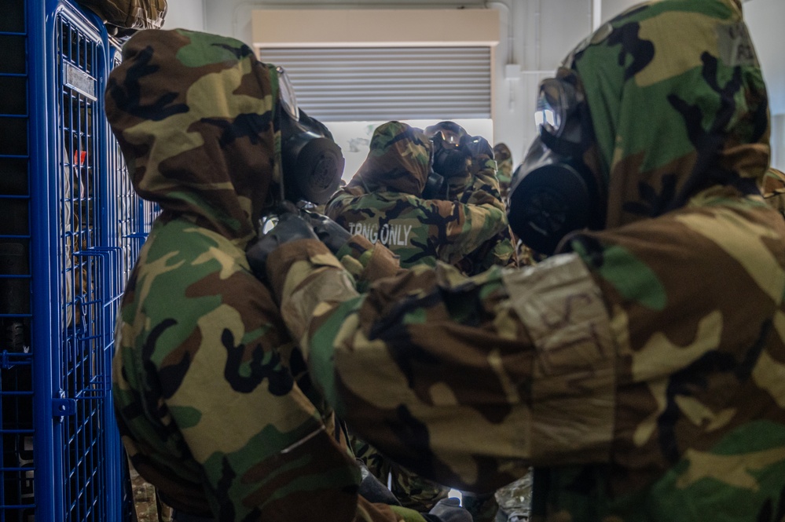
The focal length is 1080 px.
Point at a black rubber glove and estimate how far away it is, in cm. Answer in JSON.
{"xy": [276, 239], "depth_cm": 159.9}
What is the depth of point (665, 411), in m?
1.317
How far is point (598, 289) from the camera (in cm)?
130.2
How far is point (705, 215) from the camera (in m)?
1.343
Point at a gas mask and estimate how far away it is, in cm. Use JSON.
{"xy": [555, 173], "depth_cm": 148.7}
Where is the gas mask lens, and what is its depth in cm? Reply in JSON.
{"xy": [554, 105], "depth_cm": 152.8}
